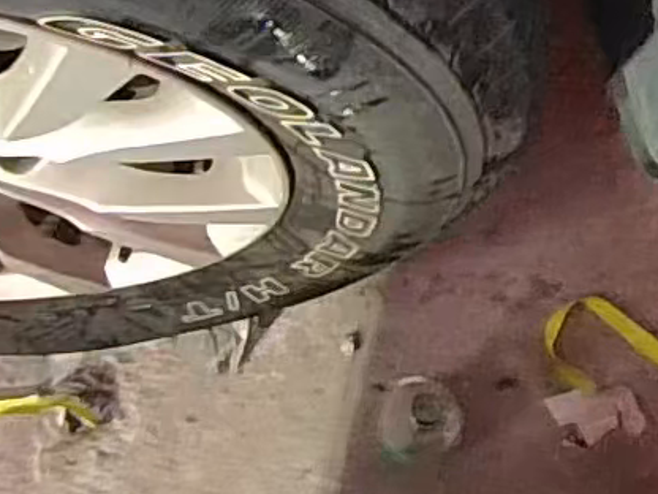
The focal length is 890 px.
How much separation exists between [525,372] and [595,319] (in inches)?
3.38

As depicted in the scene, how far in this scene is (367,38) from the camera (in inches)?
13.95

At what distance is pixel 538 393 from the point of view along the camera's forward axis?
0.843 metres

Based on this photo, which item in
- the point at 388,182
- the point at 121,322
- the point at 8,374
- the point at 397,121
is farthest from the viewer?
the point at 8,374

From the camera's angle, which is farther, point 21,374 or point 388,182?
point 21,374

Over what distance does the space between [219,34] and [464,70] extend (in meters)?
0.125

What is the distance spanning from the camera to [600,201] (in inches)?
35.14

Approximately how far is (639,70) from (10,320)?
0.555m

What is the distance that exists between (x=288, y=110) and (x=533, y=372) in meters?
0.531

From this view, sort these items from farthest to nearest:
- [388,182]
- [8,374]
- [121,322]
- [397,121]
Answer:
[8,374] > [121,322] > [388,182] > [397,121]

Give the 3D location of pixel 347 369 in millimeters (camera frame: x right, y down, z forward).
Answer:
(18, 118, 865)

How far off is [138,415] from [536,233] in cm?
43.1

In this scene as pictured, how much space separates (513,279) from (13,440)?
0.509m

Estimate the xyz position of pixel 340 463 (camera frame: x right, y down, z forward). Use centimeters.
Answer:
(1.1, 20.2, 83.8)

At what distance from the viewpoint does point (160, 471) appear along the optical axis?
839 mm

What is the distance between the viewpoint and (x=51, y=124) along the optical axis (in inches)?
17.35

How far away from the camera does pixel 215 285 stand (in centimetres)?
72.4

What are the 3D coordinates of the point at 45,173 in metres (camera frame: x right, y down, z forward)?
(-0.184, -0.048, 0.583)

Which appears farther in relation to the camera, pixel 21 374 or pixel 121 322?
pixel 21 374

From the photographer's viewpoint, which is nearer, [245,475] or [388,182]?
[388,182]

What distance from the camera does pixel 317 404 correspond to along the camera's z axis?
33.73 inches

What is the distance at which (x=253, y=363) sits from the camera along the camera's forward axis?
865mm

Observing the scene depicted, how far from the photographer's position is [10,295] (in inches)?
30.03
